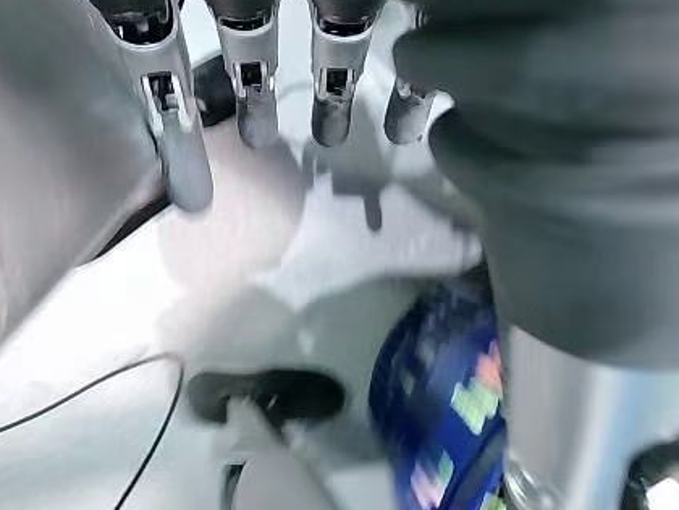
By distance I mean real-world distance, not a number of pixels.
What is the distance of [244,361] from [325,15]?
0.570 meters

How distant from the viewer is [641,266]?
0.057m

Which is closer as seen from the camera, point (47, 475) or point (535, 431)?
point (535, 431)

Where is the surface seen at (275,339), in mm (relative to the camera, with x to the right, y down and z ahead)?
(-83, 110, 653)

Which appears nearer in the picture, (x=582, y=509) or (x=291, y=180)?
(x=582, y=509)

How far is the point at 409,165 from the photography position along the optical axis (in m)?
0.635

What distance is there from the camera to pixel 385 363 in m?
0.517

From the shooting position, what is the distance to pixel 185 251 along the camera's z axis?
0.611m

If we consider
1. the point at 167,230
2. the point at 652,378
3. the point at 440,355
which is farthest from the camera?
the point at 167,230

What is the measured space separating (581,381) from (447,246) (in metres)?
0.603

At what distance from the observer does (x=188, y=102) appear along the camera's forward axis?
151 mm

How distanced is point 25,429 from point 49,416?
0.039m

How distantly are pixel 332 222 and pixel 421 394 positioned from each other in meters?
0.257

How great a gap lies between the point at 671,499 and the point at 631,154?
2.08 inches

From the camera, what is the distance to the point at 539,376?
7.4 centimetres

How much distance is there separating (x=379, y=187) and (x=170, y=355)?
0.341 metres

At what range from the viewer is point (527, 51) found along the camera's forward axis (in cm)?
5.0

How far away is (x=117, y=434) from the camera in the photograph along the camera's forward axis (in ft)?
2.204

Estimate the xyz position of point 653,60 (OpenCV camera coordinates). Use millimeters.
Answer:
(27, -17, 46)

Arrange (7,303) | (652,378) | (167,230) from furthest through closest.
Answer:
(167,230)
(7,303)
(652,378)

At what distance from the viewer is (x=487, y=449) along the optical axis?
351 mm

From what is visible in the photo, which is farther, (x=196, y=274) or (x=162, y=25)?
(x=196, y=274)

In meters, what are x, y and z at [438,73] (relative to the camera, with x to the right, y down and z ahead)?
(0.012, -0.021, 0.061)
